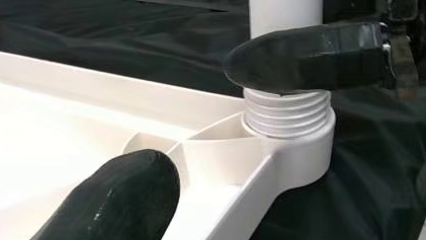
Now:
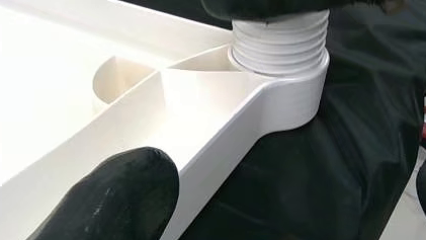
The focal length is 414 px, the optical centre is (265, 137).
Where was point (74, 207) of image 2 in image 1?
on the gripper
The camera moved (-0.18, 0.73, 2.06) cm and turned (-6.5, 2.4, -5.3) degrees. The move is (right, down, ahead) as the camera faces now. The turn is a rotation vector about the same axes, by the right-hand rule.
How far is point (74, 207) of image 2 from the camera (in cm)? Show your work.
Same point in image 1: it moves with the camera, so can't triangulate
Depth ≈ 6.8 cm
